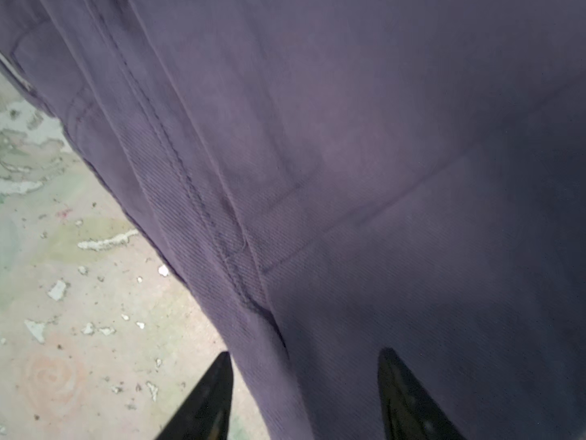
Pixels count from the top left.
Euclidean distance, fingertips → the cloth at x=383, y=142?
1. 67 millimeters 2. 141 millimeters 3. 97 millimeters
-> 3.
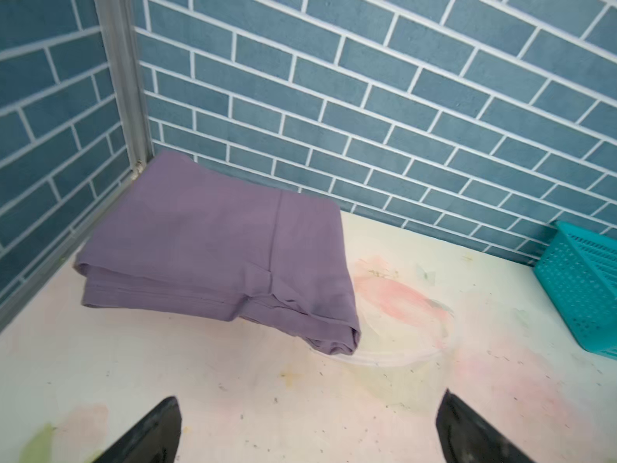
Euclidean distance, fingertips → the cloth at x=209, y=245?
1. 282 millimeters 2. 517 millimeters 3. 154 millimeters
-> 1.
